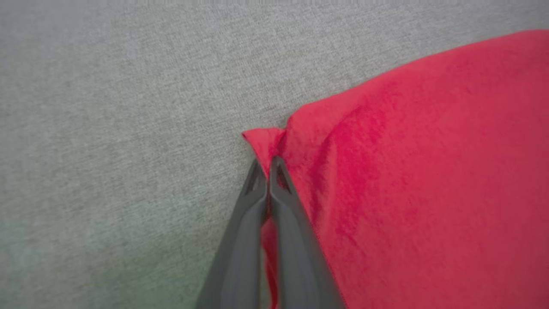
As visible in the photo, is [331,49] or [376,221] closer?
[376,221]

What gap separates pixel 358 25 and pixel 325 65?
36 millimetres

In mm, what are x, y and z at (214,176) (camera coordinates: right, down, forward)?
(-28, 13, 99)

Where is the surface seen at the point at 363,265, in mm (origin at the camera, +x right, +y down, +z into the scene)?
(40, 51, 92)

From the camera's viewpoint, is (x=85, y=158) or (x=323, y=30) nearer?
(x=85, y=158)

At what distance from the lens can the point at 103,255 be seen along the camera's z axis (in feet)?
0.296

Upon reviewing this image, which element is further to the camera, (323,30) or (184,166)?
(323,30)

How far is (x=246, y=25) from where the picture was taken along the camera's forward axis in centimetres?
12.0

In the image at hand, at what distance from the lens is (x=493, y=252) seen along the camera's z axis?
0.310 feet

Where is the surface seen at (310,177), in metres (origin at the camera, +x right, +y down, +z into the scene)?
(0.018, 0.014, 0.101)

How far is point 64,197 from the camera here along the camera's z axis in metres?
0.095

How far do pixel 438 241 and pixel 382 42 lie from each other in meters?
0.108

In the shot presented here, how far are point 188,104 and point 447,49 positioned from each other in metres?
0.151

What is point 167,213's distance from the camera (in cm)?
9.5

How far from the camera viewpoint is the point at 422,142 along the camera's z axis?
0.348 ft

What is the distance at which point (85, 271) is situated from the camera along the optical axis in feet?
0.291

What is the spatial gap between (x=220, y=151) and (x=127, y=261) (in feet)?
0.206

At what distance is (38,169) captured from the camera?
98 mm

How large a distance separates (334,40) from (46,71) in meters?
0.163

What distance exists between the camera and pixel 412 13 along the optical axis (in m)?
0.126

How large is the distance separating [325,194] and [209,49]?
0.098 meters
